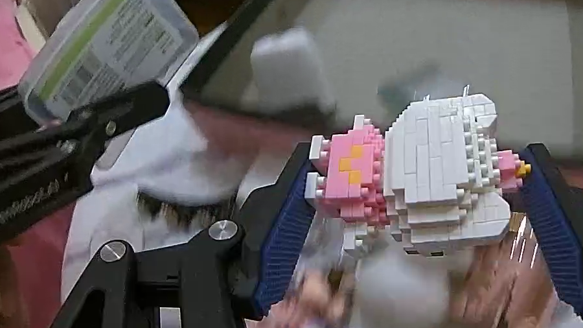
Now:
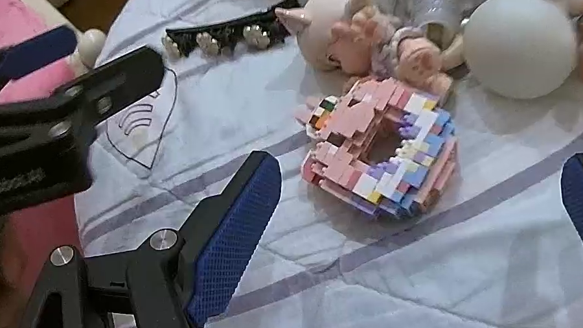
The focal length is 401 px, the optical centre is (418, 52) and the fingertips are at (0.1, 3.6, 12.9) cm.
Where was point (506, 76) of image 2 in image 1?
[386, 312]
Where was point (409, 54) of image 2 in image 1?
[304, 298]
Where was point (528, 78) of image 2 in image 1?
[402, 318]
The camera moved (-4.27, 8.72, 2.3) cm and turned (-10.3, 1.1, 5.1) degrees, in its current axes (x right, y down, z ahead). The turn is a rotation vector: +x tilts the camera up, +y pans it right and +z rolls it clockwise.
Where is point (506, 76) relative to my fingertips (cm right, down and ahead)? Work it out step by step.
Match in image 1: (386, 312)
Lens distortion: too large to triangulate
Estimated depth ≈ 15.3 cm
Right of the camera = (x - centre x) × depth / focal length = (506 - 418) × 15.3 / 401 = 3.4 cm
Down from the camera = (y - centre y) × depth / focal length = (76 - 52) × 15.3 / 401 = 0.9 cm
Offset = (right, down, depth) - fingertips = (3.4, 0.9, 15.3) - (0.1, 3.6, 12.9) = (3.3, -2.7, 2.4) cm
Would closing now pinch that exact spot? no
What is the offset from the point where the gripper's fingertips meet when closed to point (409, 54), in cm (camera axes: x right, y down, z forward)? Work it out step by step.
Match in image 1: (304, 298)
Lens distortion: too large to triangulate
Estimated depth ≈ 14.9 cm
Right of the camera = (x - centre x) × depth / focal length = (409 - 418) × 14.9 / 401 = -0.3 cm
Down from the camera = (y - centre y) × depth / focal length = (54 - 52) × 14.9 / 401 = 0.1 cm
Offset = (right, down, depth) - fingertips = (-0.3, 0.1, 14.9) - (0.1, 3.6, 12.9) = (-0.4, -3.5, 2.0) cm
Would closing now pinch that exact spot? no
